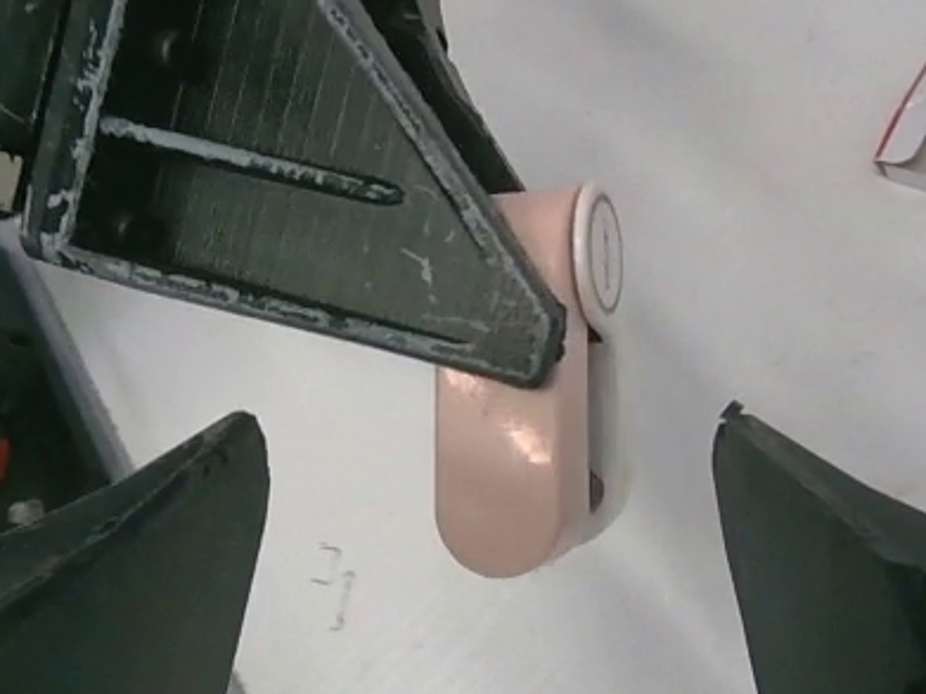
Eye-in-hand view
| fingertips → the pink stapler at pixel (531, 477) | 1cm |
